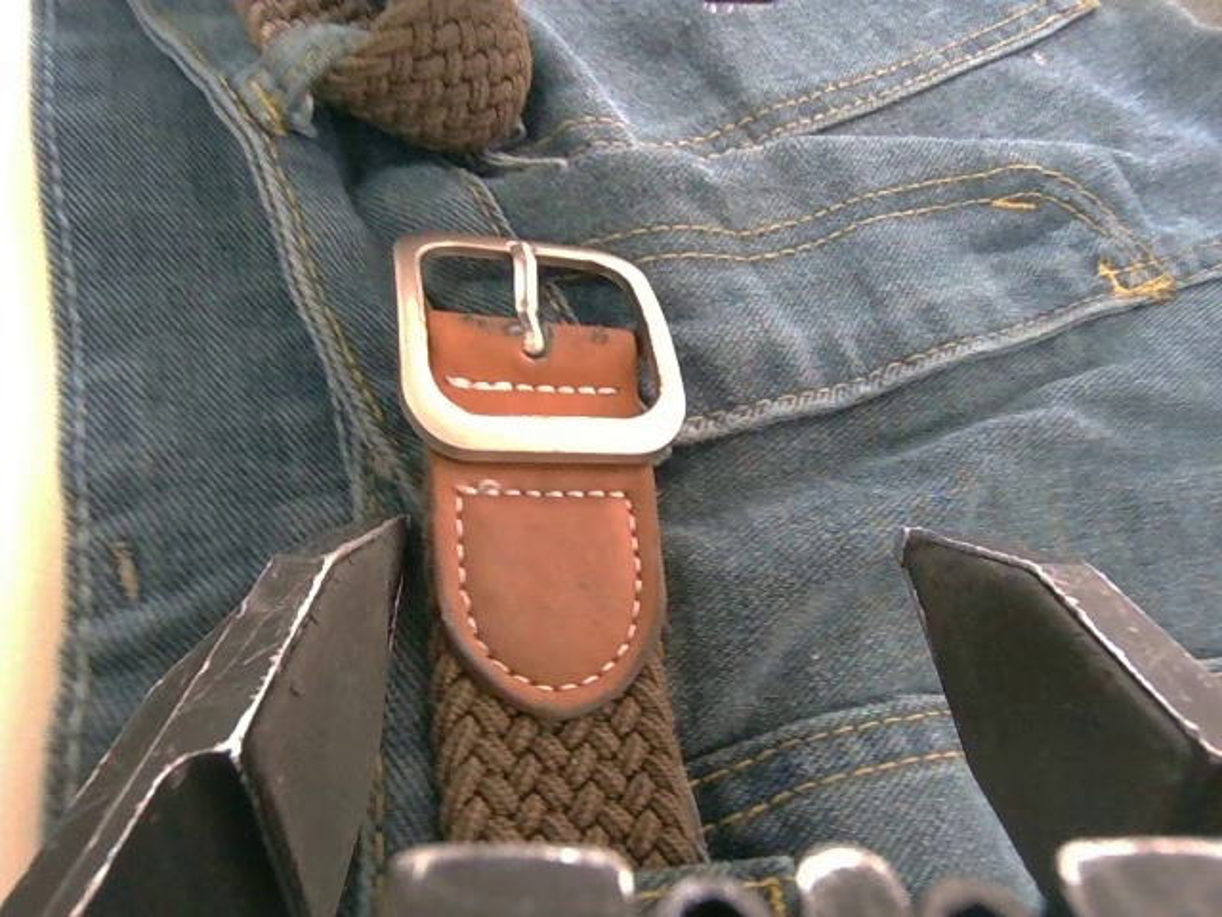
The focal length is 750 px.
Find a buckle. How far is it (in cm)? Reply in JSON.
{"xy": [478, 438], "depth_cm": 10.3}
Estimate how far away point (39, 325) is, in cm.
11.6
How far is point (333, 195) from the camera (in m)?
0.129
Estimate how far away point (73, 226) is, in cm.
12.5
